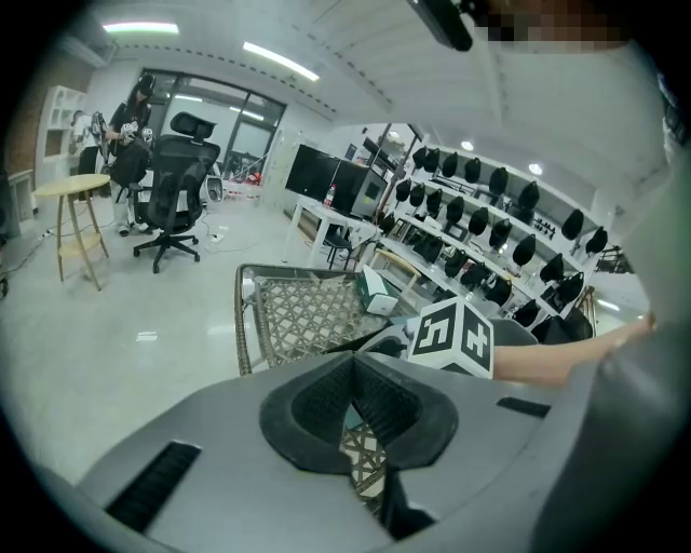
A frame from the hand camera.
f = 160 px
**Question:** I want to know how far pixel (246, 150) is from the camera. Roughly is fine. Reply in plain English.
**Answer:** 2.9 m.

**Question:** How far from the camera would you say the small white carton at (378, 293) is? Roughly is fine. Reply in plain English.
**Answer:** The depth is 0.5 m.

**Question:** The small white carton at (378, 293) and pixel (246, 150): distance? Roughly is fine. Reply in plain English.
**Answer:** 4.5 m or so.

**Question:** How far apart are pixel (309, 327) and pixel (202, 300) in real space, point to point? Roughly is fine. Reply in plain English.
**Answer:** Around 1.1 m, point to point.

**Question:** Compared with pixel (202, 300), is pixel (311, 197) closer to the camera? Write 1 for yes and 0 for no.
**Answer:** 0

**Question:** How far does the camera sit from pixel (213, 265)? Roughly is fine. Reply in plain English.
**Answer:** That's 1.2 m.

